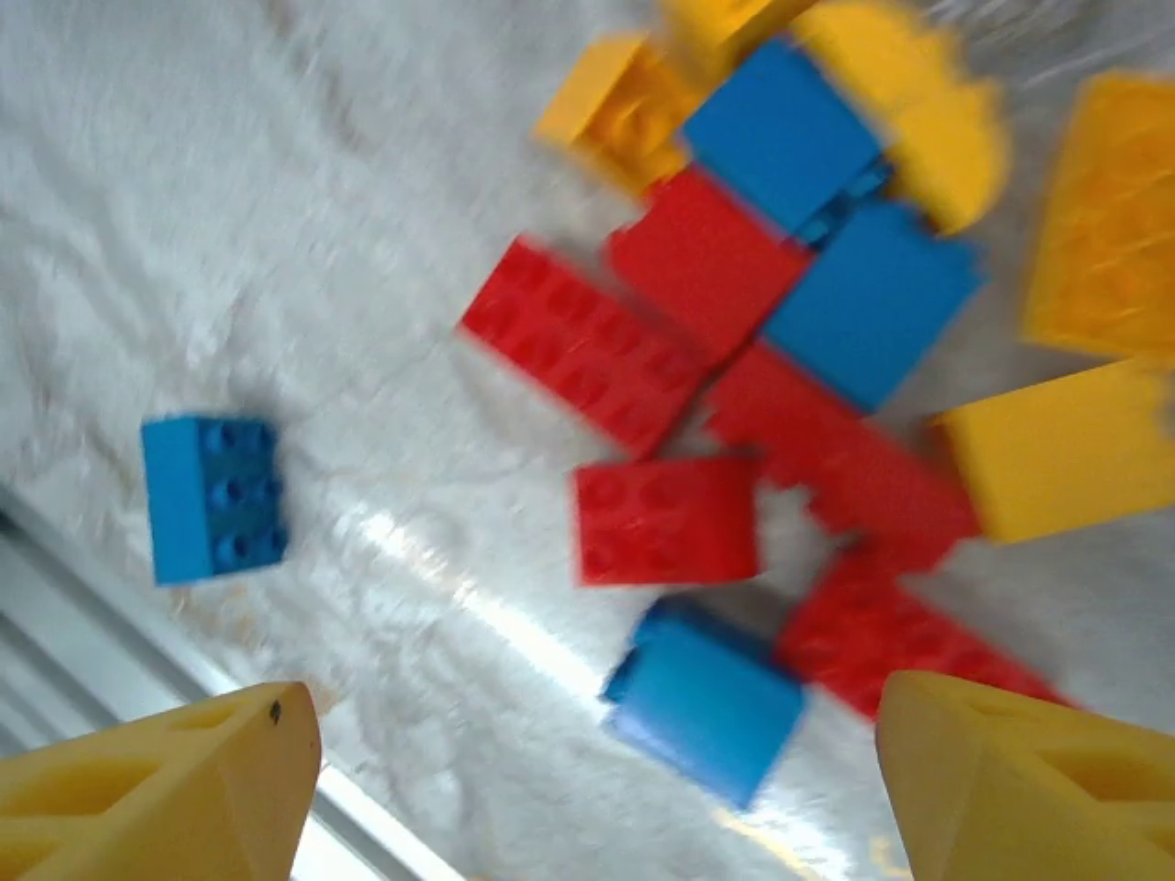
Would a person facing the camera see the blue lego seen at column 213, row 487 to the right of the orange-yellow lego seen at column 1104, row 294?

yes

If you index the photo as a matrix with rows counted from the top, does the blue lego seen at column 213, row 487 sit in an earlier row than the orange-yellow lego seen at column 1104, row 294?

no

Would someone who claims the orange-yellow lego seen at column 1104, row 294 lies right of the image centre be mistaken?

no

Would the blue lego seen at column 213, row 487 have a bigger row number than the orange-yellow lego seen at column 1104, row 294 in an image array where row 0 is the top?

yes

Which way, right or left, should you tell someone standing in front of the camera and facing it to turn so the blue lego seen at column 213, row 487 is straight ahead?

right

